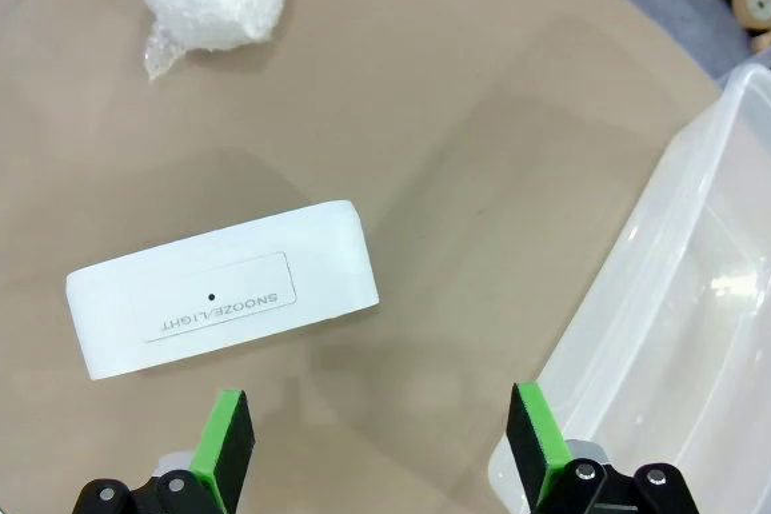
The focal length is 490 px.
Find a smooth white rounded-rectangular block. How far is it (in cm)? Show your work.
Position in the image: (275, 274)
Edges: (206, 234), (236, 344)
Span in the image = √((236 − 206)² + (344 − 234)²) = 114 px
Actual span ≈ 4.6 cm
Depth = focal length × actual span / span in the image = 490 × 4.6 / 114 = 19.8 cm
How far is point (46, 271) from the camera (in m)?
0.240
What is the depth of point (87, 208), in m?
0.250
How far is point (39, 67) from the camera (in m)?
0.254
